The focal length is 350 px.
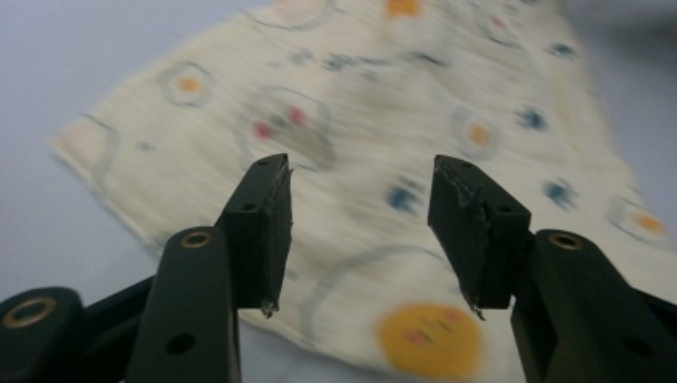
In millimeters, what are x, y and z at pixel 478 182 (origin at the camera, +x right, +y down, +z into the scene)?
(36, -2, 87)

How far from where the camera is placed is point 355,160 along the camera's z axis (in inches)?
7.02

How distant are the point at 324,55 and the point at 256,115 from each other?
0.06 meters

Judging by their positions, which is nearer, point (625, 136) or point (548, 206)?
point (548, 206)

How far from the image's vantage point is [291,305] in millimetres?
140

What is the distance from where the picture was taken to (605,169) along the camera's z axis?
187 millimetres

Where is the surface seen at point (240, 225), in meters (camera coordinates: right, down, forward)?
(-0.021, 0.008, 0.076)

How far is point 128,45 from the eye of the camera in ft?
0.68

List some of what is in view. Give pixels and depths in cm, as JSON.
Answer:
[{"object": "patterned cloth", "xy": [360, 120], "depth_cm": 19.1}]

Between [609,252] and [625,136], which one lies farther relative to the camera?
[625,136]

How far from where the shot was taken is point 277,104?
0.19m

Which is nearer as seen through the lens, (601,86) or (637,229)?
(637,229)

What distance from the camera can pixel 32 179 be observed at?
0.16 meters

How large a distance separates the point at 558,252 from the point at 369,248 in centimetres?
9.4

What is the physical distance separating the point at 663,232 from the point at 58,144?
30.4 cm

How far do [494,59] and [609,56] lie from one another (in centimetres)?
8.4

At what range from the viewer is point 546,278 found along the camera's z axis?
0.06m

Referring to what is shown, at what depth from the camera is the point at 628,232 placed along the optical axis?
0.17m
